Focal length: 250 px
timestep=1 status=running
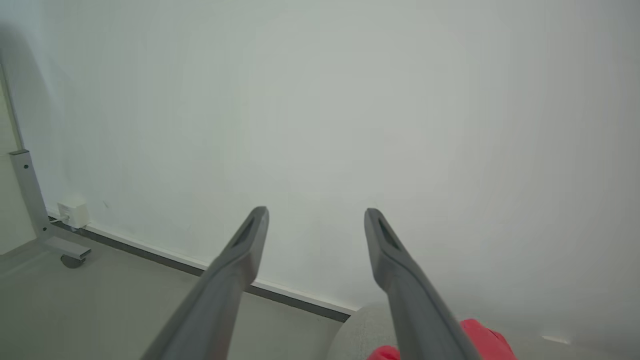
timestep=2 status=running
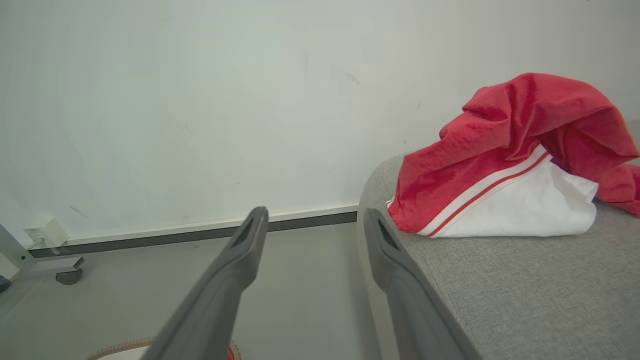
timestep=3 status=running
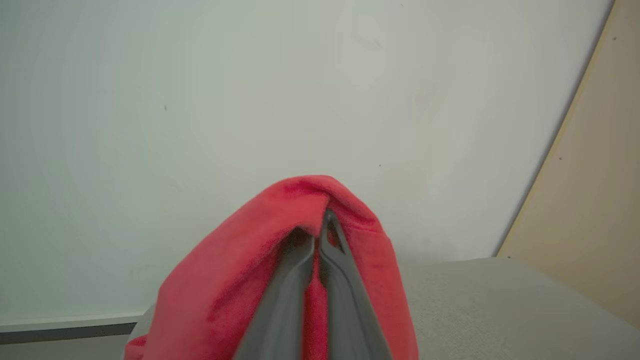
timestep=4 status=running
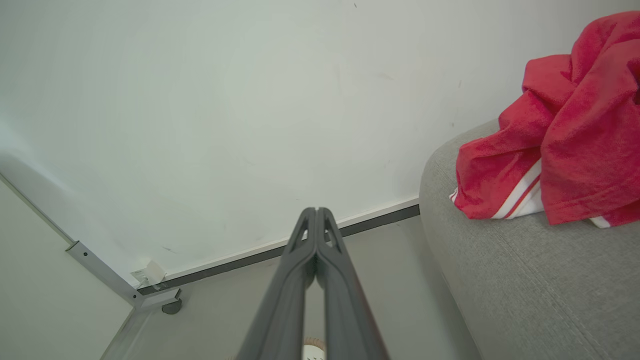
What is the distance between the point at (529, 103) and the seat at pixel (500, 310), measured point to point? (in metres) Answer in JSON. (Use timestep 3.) {"estimate_m": 0.744}
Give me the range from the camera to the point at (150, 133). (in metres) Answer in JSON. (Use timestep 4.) {"estimate_m": 0.659}
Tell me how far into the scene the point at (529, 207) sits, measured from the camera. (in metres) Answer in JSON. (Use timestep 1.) {"estimate_m": 0.520}
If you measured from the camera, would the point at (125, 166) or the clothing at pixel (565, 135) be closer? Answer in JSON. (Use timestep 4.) {"estimate": "clothing at pixel (565, 135)"}
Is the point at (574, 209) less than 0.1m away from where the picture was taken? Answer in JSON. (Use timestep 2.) {"estimate": false}
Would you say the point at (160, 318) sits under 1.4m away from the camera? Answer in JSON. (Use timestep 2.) {"estimate": true}
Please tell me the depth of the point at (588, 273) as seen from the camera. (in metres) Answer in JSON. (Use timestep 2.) {"estimate_m": 0.176}
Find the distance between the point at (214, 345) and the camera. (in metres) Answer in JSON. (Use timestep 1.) {"estimate_m": 0.060}
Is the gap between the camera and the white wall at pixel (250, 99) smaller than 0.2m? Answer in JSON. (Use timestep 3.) {"estimate": false}
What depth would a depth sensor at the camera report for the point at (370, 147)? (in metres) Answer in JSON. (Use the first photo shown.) {"estimate_m": 0.554}
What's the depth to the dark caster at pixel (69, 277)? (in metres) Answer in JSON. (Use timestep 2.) {"estimate_m": 0.705}
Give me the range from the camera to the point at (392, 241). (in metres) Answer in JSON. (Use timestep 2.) {"estimate_m": 0.088}
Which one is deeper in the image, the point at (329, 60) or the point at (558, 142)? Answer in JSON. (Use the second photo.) {"estimate": "point at (329, 60)"}
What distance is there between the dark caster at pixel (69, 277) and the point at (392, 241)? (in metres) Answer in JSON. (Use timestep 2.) {"estimate_m": 1.024}
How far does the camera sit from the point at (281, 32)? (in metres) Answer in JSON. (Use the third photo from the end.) {"estimate_m": 0.505}
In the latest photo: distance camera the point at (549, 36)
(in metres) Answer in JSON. {"estimate_m": 0.502}
